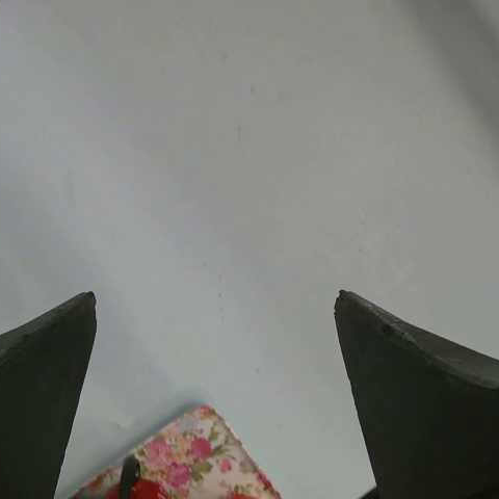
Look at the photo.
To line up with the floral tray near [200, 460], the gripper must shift left.
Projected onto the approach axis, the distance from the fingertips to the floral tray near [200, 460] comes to 1 inch.
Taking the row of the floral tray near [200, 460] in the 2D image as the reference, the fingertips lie above it.
